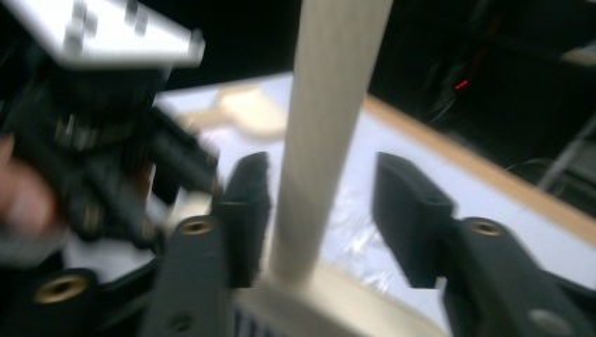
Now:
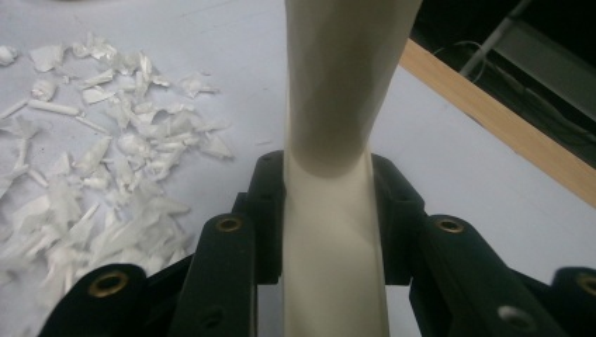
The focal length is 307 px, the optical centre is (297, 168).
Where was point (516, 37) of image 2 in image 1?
[592, 154]
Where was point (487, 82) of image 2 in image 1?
[571, 197]
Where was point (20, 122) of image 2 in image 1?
hidden
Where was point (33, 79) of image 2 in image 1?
hidden
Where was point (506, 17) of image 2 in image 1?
[578, 138]
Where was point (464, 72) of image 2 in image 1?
[543, 186]
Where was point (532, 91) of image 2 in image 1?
out of view
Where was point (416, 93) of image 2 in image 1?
[499, 199]
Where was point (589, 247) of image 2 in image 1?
out of view
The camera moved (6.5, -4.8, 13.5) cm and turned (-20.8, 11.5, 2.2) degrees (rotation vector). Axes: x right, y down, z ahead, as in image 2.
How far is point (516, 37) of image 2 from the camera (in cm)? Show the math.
Same point in image 1: (592, 154)
Lens distortion: small
Without the rotation = (592, 154) rotated by (20.8, -11.5, -2.2) degrees = (507, 37)
Parallax in x = 507 - 516 = -9 px, too small to triangulate
Depth by eye ≈ 127.4 cm
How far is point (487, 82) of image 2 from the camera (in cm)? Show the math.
Same point in image 1: (571, 197)
Lens distortion: small
Without the rotation = (571, 197) rotated by (20.8, -11.5, -2.2) degrees = (482, 78)
Parallax in x = 482 - 487 = -5 px, too small to triangulate
Depth by eye ≈ 145.1 cm
